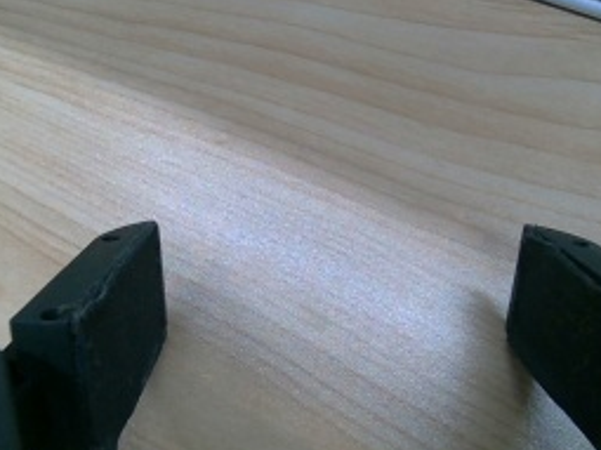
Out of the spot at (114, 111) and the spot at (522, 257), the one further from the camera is the spot at (114, 111).
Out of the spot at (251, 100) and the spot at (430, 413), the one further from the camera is the spot at (251, 100).
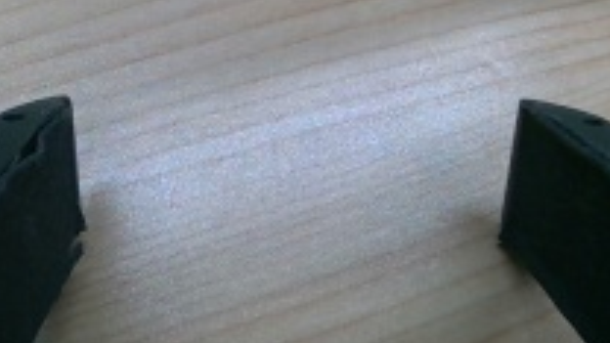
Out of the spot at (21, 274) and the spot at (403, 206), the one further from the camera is the spot at (403, 206).
